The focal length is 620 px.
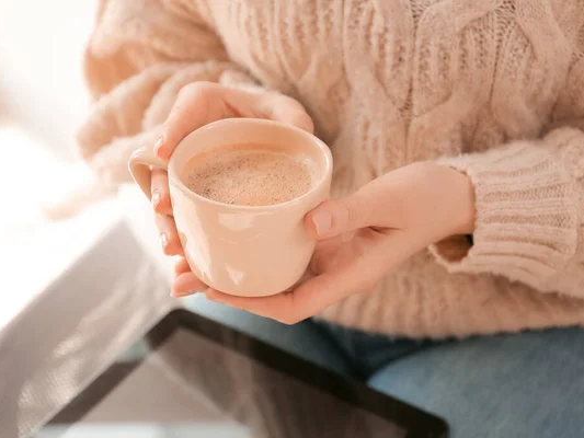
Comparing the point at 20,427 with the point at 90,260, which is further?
the point at 90,260

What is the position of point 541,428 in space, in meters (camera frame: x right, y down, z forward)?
(0.26, 0.22, 0.64)

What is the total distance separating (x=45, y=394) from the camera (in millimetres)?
677

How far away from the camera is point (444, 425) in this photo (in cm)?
64

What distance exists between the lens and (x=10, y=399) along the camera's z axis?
2.18 feet

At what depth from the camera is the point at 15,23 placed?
4.66ft

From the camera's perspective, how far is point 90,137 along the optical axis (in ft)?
2.60

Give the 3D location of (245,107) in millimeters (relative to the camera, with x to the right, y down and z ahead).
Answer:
(-44, -106, 592)

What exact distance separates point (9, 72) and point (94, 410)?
1166 millimetres

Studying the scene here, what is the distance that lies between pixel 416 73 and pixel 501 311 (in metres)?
0.29

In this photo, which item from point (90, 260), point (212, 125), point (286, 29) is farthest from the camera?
point (90, 260)

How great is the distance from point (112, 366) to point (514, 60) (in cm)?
53

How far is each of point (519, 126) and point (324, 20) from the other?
9.0 inches

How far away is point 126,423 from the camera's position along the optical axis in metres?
0.64

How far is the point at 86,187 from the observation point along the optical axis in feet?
4.22

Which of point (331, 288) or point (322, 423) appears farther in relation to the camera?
point (322, 423)

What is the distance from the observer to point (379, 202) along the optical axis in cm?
50

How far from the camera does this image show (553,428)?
2.11 ft

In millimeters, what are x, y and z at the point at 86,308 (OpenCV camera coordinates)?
(-274, 119, 829)

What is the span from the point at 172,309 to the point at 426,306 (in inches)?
12.0

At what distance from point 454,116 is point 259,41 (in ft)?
0.70

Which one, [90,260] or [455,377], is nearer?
[455,377]

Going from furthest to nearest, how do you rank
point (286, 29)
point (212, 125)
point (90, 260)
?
1. point (90, 260)
2. point (286, 29)
3. point (212, 125)
